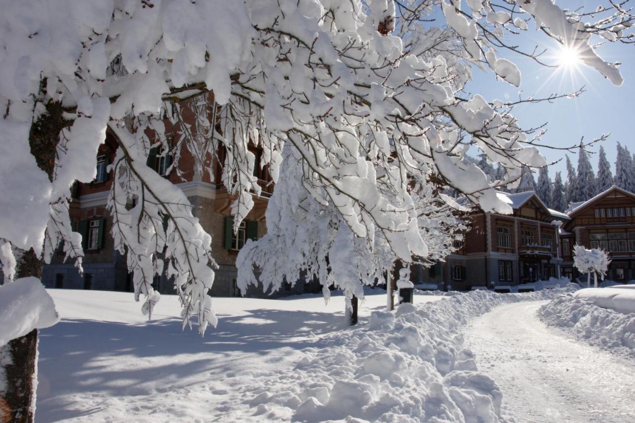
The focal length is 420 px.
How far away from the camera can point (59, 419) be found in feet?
11.2

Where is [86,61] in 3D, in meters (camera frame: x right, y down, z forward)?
(-1.13, -0.73, 2.05)

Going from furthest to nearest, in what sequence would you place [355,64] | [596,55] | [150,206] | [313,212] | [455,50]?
[313,212]
[455,50]
[150,206]
[355,64]
[596,55]

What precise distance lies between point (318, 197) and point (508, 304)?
21732mm

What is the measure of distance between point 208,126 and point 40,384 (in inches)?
121

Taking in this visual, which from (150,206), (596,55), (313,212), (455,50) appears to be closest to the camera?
(596,55)

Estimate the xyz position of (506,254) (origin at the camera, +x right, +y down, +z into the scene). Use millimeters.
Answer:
(18507, 4172, 41125)

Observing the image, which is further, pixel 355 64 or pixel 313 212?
pixel 313 212

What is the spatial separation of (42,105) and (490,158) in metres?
3.01

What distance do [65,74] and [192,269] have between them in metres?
1.91

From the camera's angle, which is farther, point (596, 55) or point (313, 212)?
point (313, 212)

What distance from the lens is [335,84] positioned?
2.79m

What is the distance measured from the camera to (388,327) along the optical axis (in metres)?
8.63

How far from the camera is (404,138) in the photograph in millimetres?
2980

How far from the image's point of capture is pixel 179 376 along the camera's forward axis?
15.9 ft

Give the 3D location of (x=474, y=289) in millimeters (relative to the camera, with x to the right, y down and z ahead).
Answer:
(14166, 7049, 38062)

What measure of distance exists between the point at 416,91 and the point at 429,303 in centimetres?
1522

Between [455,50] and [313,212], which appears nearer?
[455,50]

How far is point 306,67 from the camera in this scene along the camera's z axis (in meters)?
2.75

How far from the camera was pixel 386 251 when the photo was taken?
11516 mm

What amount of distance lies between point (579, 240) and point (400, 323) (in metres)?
46.7

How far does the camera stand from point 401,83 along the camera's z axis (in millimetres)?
2736

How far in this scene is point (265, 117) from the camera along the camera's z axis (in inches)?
96.0
